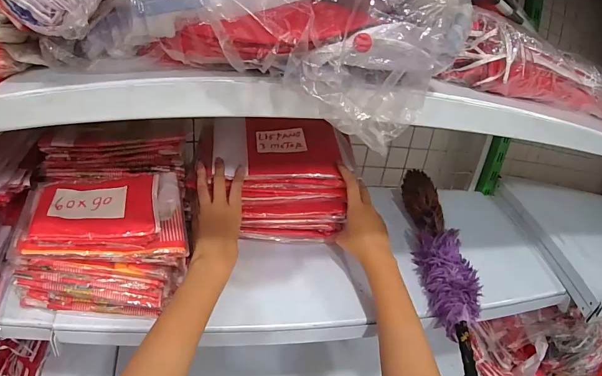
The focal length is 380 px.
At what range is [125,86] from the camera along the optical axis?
0.258 meters

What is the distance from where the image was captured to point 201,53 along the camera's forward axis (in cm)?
27.5

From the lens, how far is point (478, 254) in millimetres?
693

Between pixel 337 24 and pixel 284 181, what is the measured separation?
13.42 inches

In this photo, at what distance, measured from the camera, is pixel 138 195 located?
1.466 feet

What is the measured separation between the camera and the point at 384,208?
751mm

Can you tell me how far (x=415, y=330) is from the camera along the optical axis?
43.5 centimetres

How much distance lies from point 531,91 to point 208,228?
18.00 inches

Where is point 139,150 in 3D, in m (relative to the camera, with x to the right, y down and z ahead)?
(-0.225, -0.056, 0.507)

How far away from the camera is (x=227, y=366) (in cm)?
76.3

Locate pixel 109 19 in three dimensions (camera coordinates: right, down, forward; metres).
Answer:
(-0.166, -0.161, 0.296)

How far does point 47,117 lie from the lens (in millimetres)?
258

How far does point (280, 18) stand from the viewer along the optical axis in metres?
0.234

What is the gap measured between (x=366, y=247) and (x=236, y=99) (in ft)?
0.983

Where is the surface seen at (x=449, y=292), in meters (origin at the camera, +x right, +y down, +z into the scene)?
(0.217, 0.140, 0.503)

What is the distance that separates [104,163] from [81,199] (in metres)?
0.085
